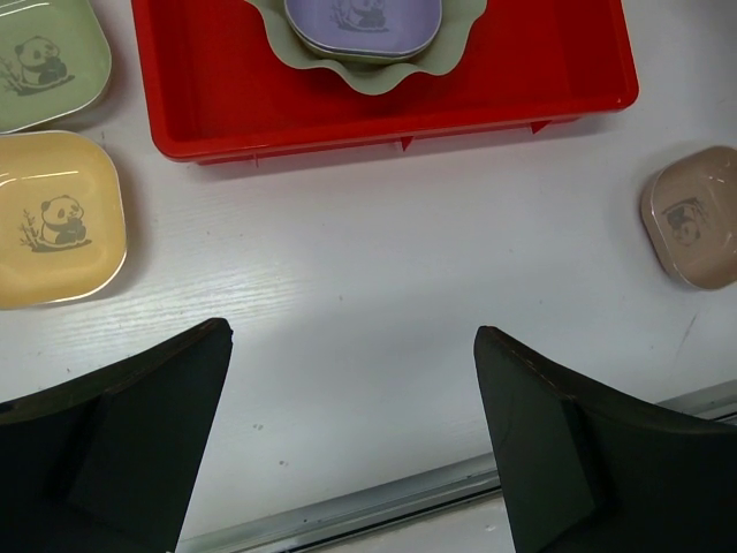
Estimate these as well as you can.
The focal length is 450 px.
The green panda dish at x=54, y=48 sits 44.4 centimeters from the gripper's fingertips.
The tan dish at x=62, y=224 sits 36.9 centimeters from the gripper's fingertips.
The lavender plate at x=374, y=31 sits 39.1 centimeters from the gripper's fingertips.
